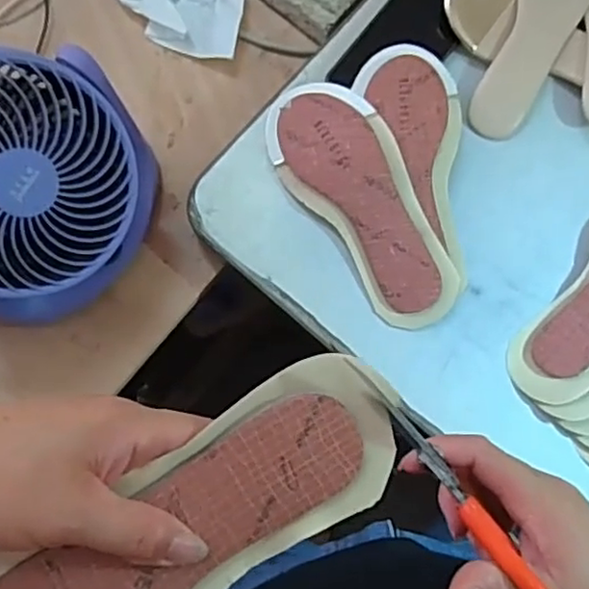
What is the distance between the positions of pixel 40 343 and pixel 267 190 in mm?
264

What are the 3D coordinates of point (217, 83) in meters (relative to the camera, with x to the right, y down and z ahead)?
(-0.079, -0.216, 0.684)

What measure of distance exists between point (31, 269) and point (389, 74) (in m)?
0.352

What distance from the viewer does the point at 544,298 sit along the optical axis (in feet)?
1.896

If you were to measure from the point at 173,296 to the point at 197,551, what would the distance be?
0.386 m

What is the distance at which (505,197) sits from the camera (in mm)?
610

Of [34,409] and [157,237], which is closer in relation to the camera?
[34,409]

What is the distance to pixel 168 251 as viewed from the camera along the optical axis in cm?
65.2

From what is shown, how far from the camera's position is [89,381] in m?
0.620

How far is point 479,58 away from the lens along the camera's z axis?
1.997 feet

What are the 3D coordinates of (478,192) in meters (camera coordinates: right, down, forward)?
(0.173, -0.093, 0.610)

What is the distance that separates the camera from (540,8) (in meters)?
0.600

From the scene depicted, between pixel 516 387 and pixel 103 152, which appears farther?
pixel 516 387

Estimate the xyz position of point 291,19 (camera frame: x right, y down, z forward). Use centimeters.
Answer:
(-0.3, -28.1, 68.7)

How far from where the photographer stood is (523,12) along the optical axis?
0.607m

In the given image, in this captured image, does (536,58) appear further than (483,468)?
Yes

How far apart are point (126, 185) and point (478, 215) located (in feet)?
1.036

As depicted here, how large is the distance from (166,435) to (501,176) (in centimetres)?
45.1

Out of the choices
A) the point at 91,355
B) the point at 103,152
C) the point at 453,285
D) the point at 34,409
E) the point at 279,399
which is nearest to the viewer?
the point at 34,409

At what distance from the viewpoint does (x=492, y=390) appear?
0.572 metres

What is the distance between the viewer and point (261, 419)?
0.957ft

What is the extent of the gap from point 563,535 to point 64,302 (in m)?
0.438

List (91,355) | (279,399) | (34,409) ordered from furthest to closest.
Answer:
1. (91,355)
2. (279,399)
3. (34,409)
